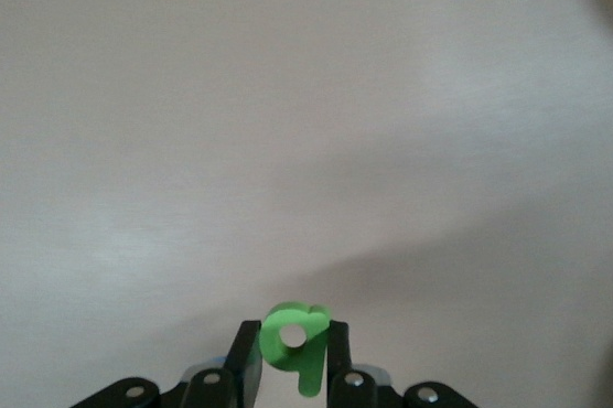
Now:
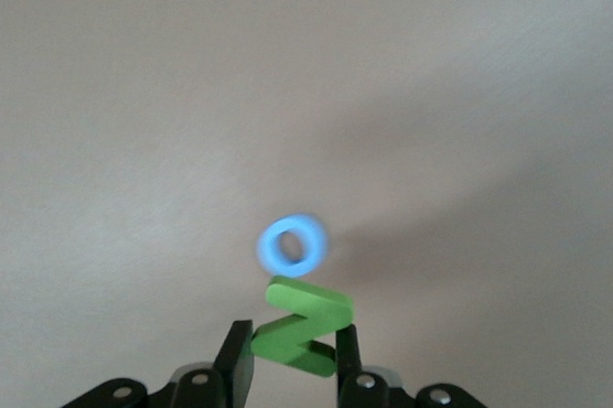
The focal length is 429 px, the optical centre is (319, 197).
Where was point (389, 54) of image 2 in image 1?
[327, 241]
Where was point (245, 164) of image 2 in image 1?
[192, 322]
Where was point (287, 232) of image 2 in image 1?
hidden
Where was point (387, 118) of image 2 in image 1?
[320, 295]
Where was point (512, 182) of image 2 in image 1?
[421, 359]
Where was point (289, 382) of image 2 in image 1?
out of view
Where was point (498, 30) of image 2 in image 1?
[420, 231]
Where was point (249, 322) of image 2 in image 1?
on the gripper
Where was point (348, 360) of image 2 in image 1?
on the gripper
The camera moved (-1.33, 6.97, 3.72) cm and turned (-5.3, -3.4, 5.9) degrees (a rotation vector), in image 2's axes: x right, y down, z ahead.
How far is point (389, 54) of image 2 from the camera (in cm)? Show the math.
Same point in image 1: (327, 241)
Lens distortion: small
Corrected for the turn = (327, 241) rotated by (5.3, 3.4, -5.9) degrees = (355, 199)
Shift in y = 199 - 54 = 145 px
Pixels from centre = 199 - 197 = 2 px
Depth = (focal length * move down - pixels from centre * move ahead) / shift = (429 * 6.97 - 2 * 3.72) / 145 = (2990.13 - 7.44) / 145 = 2982.69 / 145 = 20.6 cm
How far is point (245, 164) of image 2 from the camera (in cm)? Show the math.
Same point in image 1: (192, 322)
Lens distortion: small
Corrected for the turn = (192, 322) rotated by (5.3, 3.4, -5.9) degrees = (233, 289)
Shift in y = 289 - 164 = 125 px
Pixels from centre = 289 - 197 = 92 px
Depth = (focal length * move down - pixels from centre * move ahead) / shift = (429 * 6.97 - 92 * 3.72) / 125 = (2990.13 - 342.24) / 125 = 2647.89 / 125 = 21.2 cm
